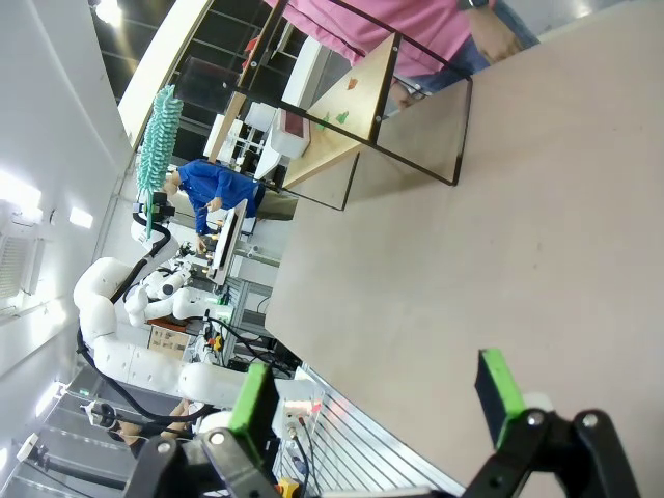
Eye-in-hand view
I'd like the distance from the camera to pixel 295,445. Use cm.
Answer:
101.0 centimetres.
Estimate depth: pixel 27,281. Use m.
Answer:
2.788 metres.
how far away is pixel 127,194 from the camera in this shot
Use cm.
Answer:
464.6 centimetres.
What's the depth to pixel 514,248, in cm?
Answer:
40.5 centimetres.
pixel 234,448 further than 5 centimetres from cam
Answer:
Yes.
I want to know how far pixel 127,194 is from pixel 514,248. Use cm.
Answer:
522.4 centimetres.
